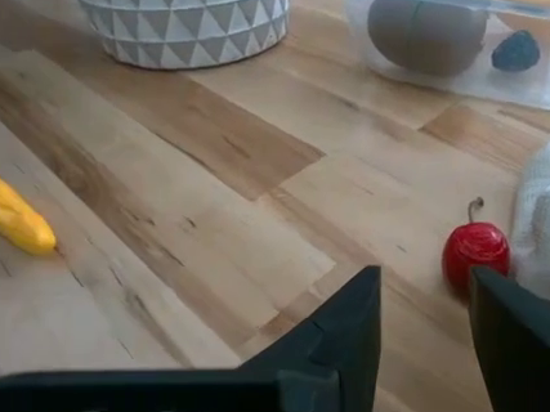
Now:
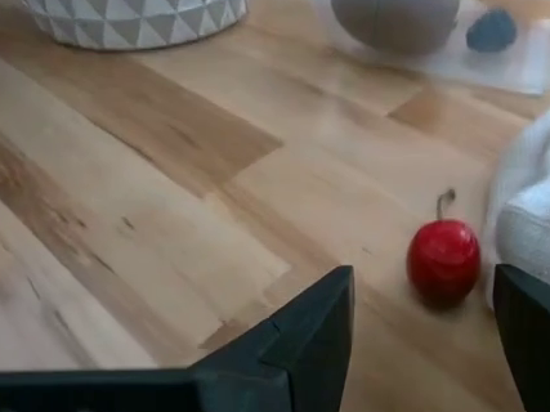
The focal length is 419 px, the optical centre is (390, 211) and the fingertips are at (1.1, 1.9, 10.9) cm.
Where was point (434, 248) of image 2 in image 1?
[467, 247]
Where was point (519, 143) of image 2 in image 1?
[543, 155]
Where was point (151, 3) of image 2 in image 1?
[205, 27]
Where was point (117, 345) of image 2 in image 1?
[190, 326]
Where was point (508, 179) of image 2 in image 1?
[533, 187]
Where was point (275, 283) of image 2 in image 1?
[323, 277]
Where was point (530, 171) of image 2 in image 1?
out of view
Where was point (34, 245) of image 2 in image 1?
[112, 239]
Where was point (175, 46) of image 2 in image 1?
[223, 65]
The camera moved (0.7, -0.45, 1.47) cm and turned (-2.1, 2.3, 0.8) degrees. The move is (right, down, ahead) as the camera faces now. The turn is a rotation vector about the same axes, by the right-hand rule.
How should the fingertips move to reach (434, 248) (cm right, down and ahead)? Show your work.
In image 1: (467, 247)
Lens distortion: small
Without the rotation = (467, 247) rotated by (2.1, -2.3, -0.8) degrees = (450, 230)
Disparity in y = 230 - 248 = -18 px
Pixels from centre = 230 - 211 = 19 px
Depth = (focal length * move down - pixels from centre * move ahead) / disparity = (419 * (-0.45) - 19 * 1.47) / (-18) = (-188.55 - 27.93) / (-18) = -216.48 / (-18) = 12.0 cm
Right of the camera = (x - centre x) * depth / focal length = (434 - 390) * 12.0 / 419 = 1.3 cm
Down from the camera = (y - centre y) * depth / focal length = (248 - 211) * 12.0 / 419 = 1.1 cm
From the fingertips = (right, down, depth) - fingertips = (1.3, 1.1, 12.0) - (1.1, 1.9, 10.9) = (0.2, -0.8, 1.1) cm
Between the fingers? maybe
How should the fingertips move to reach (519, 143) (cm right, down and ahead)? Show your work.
In image 1: (543, 155)
Lens distortion: small
Without the rotation = (543, 155) rotated by (2.1, -2.3, -0.8) degrees = (524, 138)
Disparity in x = 524 - 519 = 5 px, too small to triangulate
Depth ~ 16.2 cm
Right of the camera = (x - centre x) * depth / focal length = (519 - 390) * 16.2 / 419 = 5.0 cm
Down from the camera = (y - centre y) * depth / focal length = (143 - 211) * 16.2 / 419 = -2.6 cm
From the fingertips = (right, down, depth) - fingertips = (5.0, -2.6, 16.2) - (1.1, 1.9, 10.9) = (3.9, -4.5, 5.3) cm
Between the fingers? no
